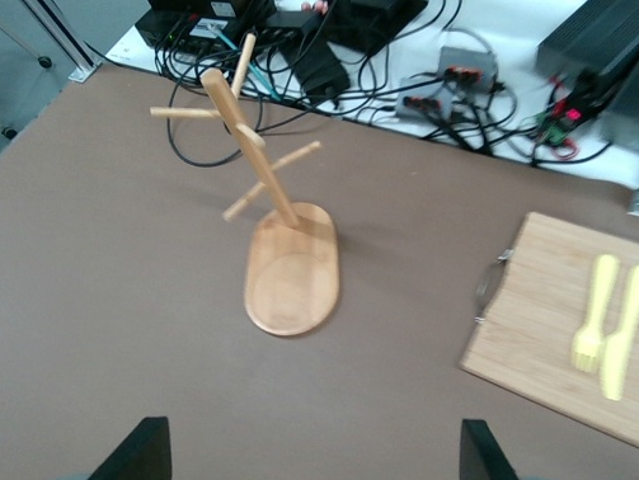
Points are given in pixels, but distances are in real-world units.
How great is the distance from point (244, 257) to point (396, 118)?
34.8 centimetres

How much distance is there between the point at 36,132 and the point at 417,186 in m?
0.823

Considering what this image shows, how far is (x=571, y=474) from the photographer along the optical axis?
50.0 centimetres

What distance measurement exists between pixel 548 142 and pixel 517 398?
15.37 inches

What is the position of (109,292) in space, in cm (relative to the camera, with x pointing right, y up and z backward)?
(-33.2, -8.4, -79.4)

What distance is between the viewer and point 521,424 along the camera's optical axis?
0.539 metres

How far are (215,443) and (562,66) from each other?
29.71 inches

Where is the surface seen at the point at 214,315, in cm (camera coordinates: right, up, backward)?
(-15.3, -11.0, -72.1)

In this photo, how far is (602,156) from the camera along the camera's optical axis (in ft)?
2.303

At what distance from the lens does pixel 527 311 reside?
58.8 centimetres

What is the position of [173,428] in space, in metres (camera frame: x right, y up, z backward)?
(-0.192, -0.248, -0.646)

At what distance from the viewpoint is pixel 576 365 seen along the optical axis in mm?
541

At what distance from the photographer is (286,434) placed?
60.3 cm

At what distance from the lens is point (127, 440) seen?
0.436 ft

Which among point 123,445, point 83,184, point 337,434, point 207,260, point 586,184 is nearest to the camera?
point 123,445

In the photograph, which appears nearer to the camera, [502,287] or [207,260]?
[502,287]

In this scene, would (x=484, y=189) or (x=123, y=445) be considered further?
(x=484, y=189)

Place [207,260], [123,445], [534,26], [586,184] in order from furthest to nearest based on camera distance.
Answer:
[534,26] > [207,260] > [586,184] > [123,445]

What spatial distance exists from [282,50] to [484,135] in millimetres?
449

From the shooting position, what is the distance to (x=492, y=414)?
0.552 m

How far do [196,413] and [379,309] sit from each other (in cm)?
27.9

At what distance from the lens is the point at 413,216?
0.722 m

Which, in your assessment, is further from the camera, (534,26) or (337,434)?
(534,26)
